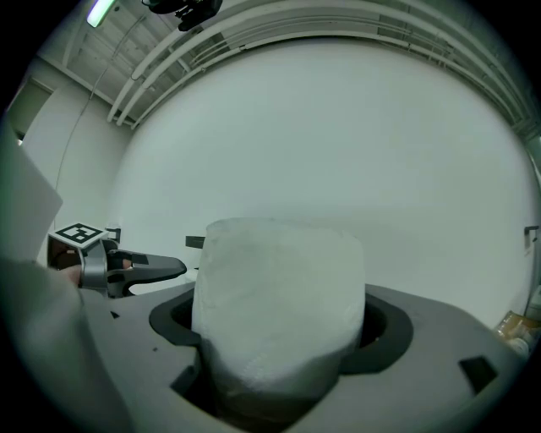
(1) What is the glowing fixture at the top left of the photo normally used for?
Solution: Lighting the room
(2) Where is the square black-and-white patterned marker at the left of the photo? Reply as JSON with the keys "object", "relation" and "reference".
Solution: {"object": "black-and-white patterned marker", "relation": "on", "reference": "the other hand-held gripper at the left"}
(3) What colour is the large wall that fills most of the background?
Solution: The large wall in the background is white.
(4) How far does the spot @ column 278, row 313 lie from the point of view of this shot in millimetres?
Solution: 57 mm.
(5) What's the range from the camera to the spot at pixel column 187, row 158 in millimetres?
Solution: I'd estimate 422 mm.
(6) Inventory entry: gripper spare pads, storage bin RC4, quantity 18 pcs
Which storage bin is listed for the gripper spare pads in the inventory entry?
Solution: The gripper spare pads are listed in storage bin RC4.
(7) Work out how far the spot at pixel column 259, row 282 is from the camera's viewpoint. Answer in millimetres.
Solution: Roughly 64 mm.
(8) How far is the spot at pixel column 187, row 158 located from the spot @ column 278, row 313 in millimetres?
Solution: 568 mm
